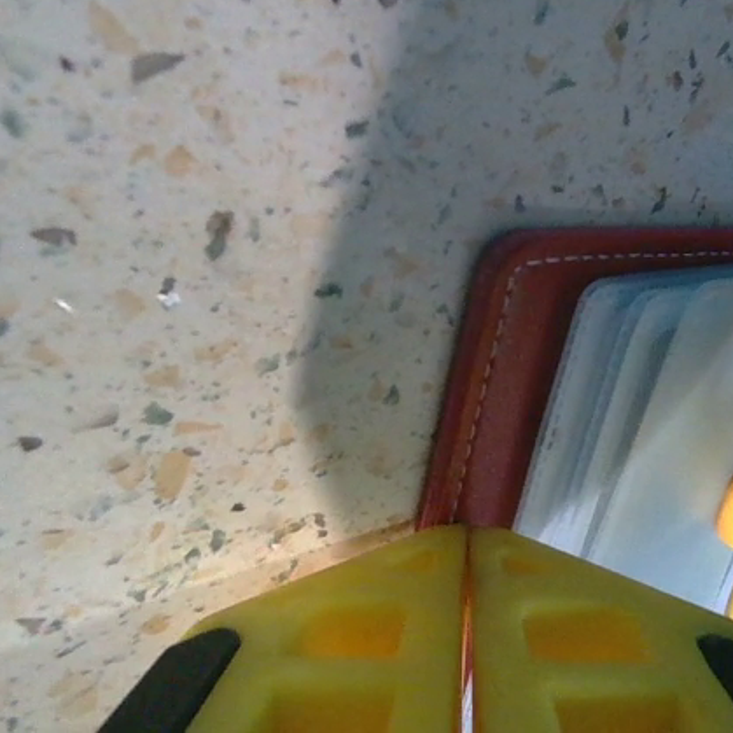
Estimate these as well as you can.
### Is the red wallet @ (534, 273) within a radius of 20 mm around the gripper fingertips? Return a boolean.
False

